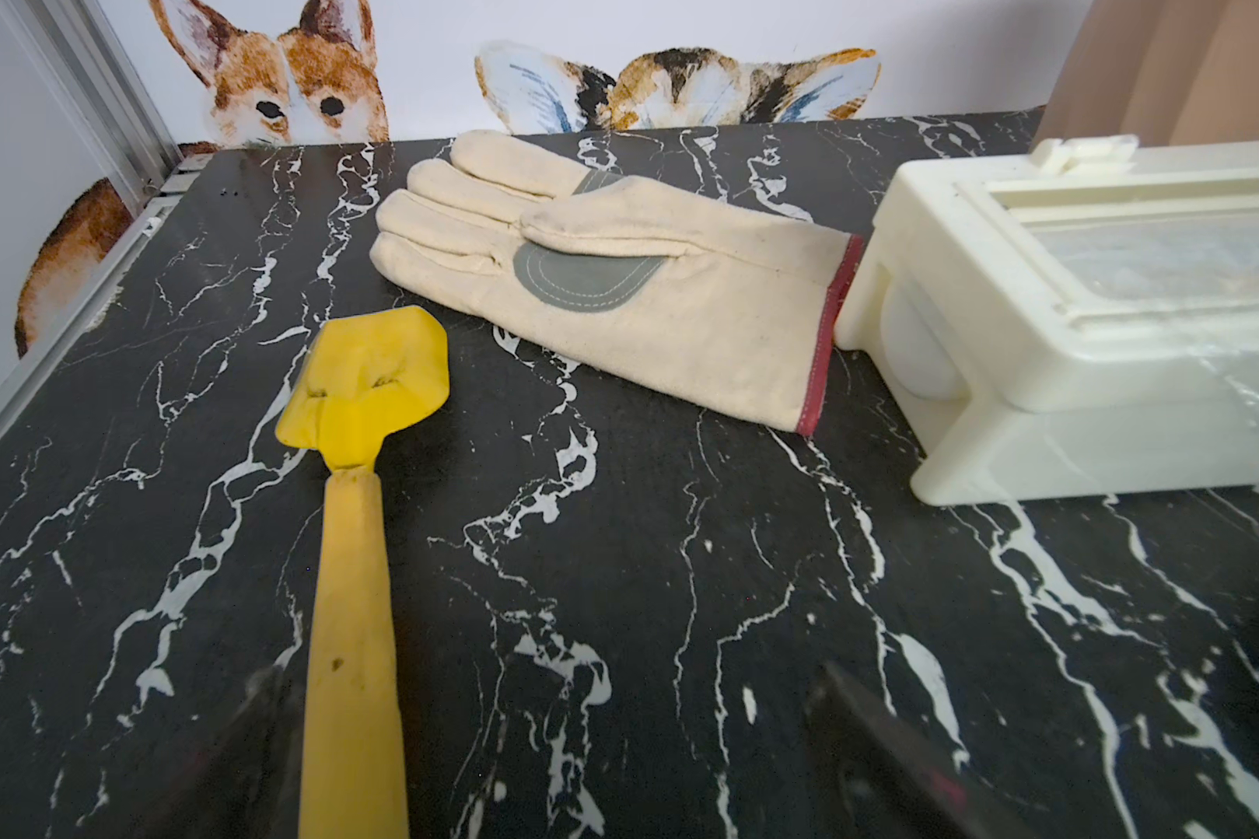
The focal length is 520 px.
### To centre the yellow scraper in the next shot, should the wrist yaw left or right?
Left

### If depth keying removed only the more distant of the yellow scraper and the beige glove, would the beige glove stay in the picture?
No

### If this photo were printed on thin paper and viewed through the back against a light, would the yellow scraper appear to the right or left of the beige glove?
Right

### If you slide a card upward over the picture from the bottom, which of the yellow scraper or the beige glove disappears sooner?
The yellow scraper

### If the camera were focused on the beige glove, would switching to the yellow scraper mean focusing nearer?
Yes

